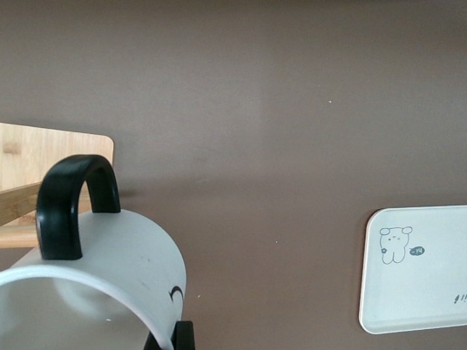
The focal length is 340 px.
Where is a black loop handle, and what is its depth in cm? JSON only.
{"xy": [65, 178], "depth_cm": 12.9}
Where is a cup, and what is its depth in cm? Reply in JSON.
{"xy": [51, 313], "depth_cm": 19.3}
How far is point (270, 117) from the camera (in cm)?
48.8
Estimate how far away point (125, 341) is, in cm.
22.2
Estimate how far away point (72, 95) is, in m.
0.444
